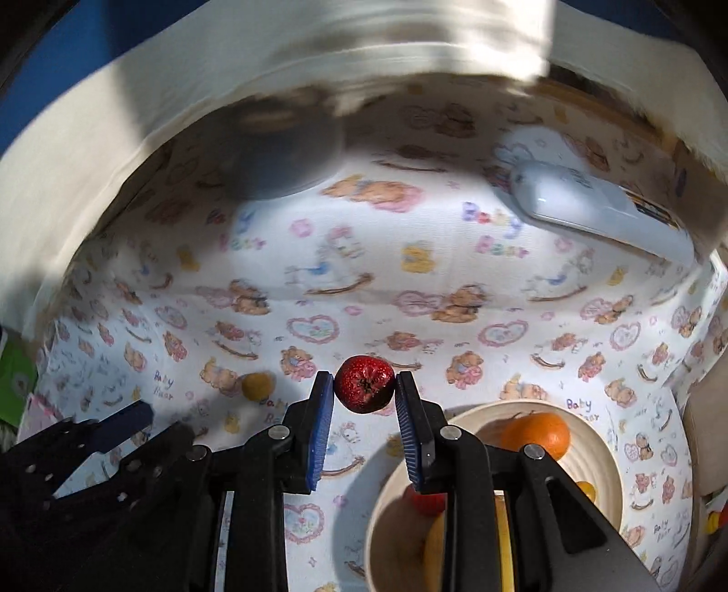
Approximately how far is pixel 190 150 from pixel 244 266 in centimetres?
15.4

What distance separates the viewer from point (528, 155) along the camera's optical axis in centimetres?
15.0

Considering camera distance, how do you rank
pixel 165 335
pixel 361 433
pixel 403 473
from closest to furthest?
pixel 403 473
pixel 361 433
pixel 165 335

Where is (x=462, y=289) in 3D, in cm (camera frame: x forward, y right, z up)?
(14.4, 5.3, 1.0)

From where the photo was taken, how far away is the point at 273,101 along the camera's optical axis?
0.09m

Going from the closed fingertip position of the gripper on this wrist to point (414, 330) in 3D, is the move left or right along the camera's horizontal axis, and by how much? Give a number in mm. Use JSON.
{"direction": "right", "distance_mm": 31}

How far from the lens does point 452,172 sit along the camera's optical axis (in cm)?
13.4

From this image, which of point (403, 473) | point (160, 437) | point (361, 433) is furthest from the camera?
point (361, 433)

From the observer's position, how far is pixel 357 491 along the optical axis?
0.16m

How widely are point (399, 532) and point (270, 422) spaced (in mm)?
127

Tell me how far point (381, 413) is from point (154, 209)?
0.22 m

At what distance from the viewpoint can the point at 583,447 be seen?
5.73 inches

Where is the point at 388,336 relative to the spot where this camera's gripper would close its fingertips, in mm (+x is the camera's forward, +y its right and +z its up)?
(55, 15, 17)

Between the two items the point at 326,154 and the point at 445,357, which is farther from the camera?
the point at 445,357

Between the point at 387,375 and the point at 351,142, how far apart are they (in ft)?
0.49

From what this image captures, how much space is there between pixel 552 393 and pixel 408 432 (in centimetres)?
18.8

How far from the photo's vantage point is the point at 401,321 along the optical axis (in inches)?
6.77

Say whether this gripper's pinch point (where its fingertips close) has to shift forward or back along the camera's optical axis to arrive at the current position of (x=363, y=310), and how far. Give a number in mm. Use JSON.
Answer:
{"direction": "forward", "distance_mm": 37}

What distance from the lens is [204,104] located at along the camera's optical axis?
6.3 cm

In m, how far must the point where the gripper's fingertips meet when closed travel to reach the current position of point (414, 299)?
0.06

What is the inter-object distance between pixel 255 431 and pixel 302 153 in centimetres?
19.6

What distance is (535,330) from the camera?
6.74 inches

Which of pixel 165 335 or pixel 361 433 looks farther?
pixel 165 335

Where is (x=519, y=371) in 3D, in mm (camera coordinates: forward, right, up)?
(200, 128, -53)

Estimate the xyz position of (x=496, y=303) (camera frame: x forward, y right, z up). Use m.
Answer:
(0.152, 0.078, 0.002)

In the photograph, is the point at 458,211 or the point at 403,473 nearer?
the point at 458,211

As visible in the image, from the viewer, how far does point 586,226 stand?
0.10 metres
